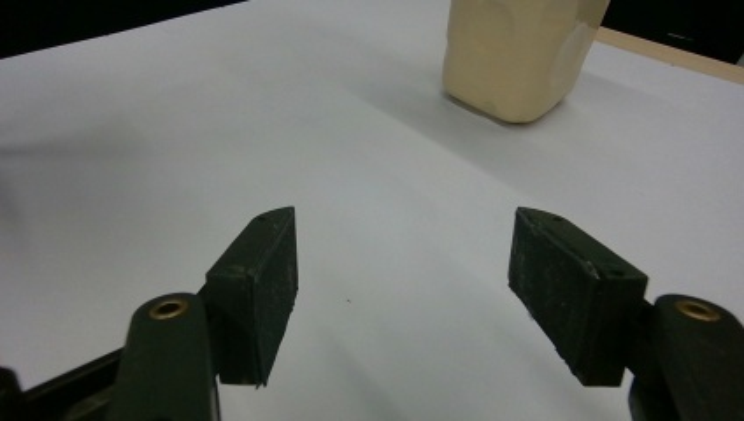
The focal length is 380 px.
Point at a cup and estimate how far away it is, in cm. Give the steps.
Position in the image: (516, 53)
Edges: (444, 62), (583, 62)
Apparent size = 583 − 444 = 139 px
Real size ≈ 9.3 cm
Distance from the camera = focal length × real size / apparent size = 380 × 9.3 / 139 = 25.4 cm
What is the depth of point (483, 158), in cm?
24.7
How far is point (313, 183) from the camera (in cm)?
23.2
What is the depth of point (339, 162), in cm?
24.6
